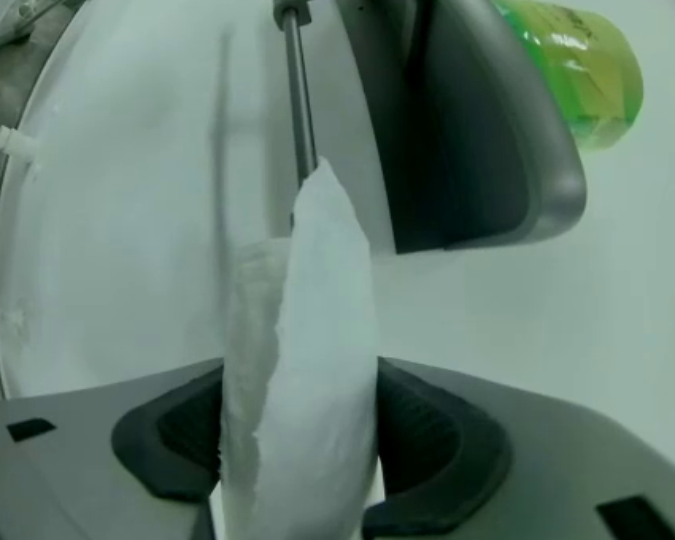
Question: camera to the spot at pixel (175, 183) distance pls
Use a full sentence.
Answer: The z-distance from the camera to the spot at pixel (175, 183) is 174 millimeters.

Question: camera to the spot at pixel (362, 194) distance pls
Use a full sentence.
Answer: The z-distance from the camera to the spot at pixel (362, 194) is 155 millimeters.

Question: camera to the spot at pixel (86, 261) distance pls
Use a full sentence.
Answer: The z-distance from the camera to the spot at pixel (86, 261) is 190 millimeters.

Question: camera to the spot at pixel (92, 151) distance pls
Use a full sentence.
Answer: The z-distance from the camera to the spot at pixel (92, 151) is 193 millimeters.

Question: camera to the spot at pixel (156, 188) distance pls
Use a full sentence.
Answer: The z-distance from the camera to the spot at pixel (156, 188) is 177 millimeters.

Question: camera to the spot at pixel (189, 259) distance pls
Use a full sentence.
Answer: The z-distance from the camera to the spot at pixel (189, 259) is 172 millimeters.

